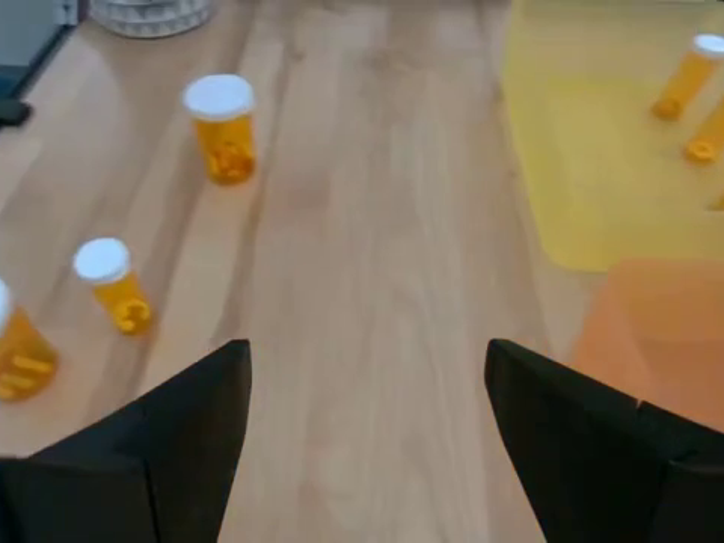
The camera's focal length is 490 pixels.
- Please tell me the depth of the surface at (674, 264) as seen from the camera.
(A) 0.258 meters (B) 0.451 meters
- A
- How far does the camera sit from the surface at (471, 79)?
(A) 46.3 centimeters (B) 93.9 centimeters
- A
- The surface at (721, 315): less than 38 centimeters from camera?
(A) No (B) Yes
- B
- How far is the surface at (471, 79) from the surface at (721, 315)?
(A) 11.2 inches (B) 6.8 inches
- A
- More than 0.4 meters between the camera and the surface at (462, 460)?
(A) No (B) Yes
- A
